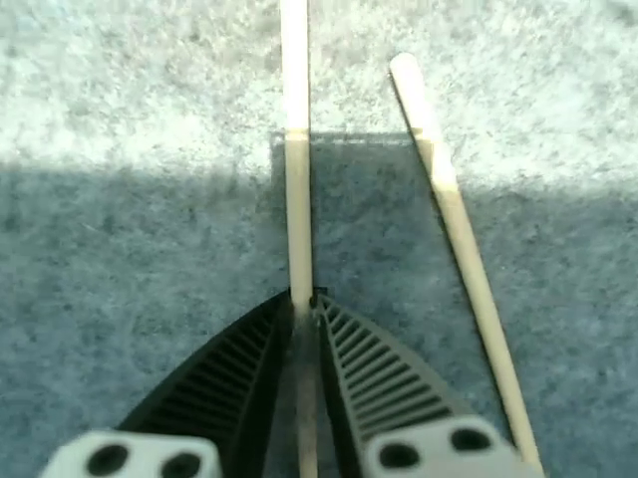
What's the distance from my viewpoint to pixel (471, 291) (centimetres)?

about 12 centimetres

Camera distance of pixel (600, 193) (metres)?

about 0.11 metres

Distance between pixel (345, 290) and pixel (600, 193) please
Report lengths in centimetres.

about 7 centimetres

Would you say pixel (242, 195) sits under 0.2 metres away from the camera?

yes

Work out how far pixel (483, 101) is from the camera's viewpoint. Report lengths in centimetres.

about 10 centimetres

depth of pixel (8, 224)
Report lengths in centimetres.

about 12 centimetres

